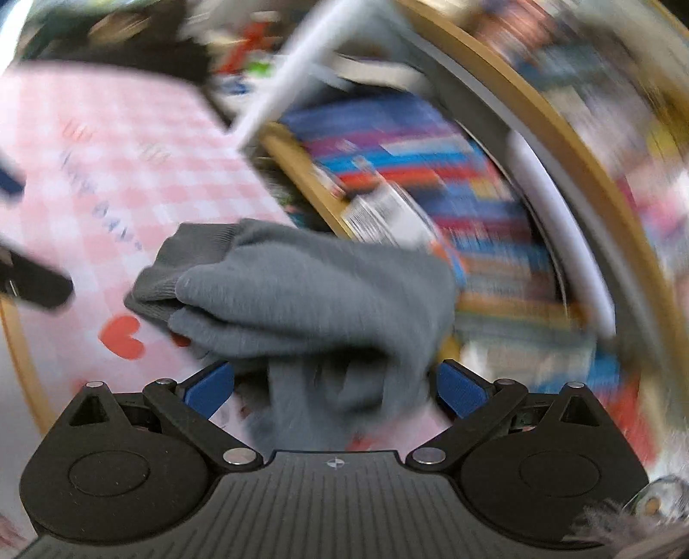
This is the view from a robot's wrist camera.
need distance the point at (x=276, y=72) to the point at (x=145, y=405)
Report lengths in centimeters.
Approx. 45 centimeters
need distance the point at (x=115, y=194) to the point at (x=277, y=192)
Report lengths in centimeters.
Approx. 27 centimeters
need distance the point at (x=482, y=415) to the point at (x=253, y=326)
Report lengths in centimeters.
Approx. 13 centimeters
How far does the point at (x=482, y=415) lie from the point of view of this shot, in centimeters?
Approx. 7 centimeters
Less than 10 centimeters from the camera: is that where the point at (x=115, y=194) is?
No
